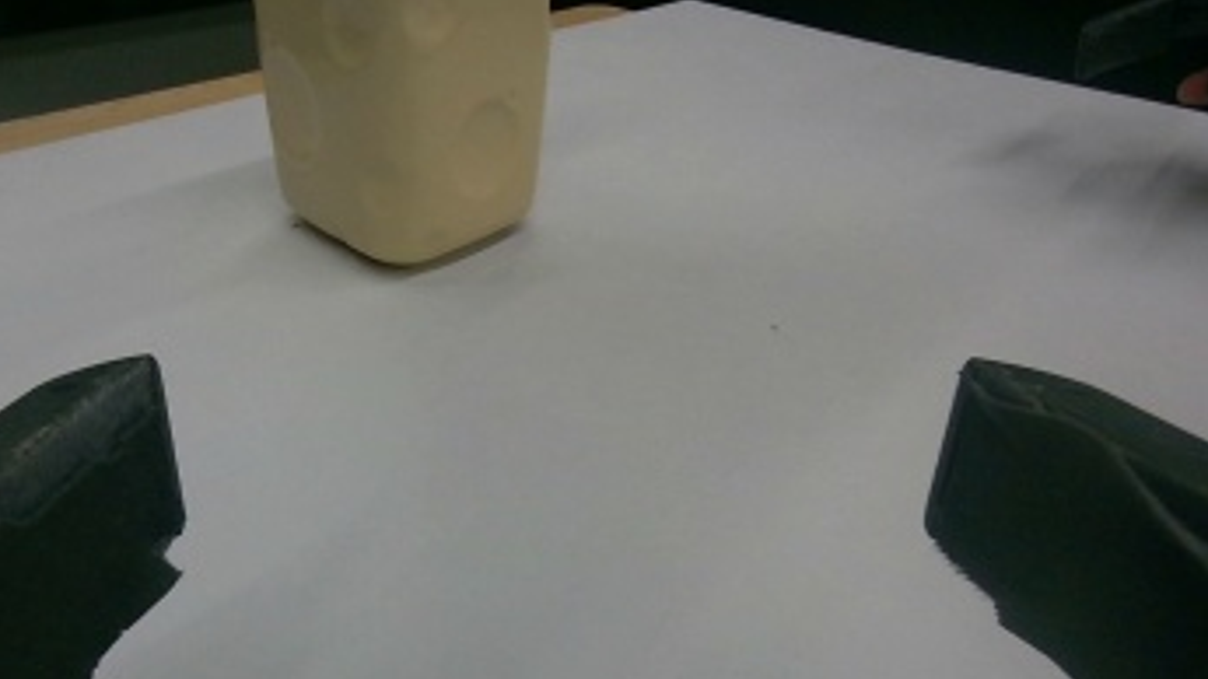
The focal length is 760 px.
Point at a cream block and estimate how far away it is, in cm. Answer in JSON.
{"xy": [404, 71], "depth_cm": 22.8}
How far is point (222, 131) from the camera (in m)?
0.381
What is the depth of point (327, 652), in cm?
16.1
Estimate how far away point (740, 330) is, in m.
0.268
